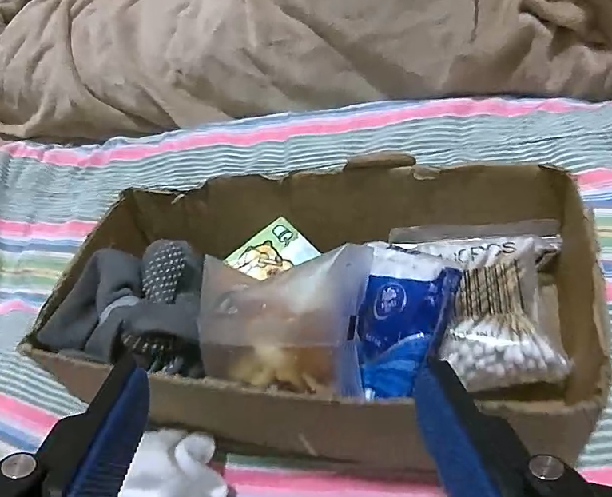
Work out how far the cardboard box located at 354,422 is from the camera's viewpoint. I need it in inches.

6.5

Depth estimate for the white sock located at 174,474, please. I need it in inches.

7.2

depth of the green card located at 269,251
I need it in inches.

9.7

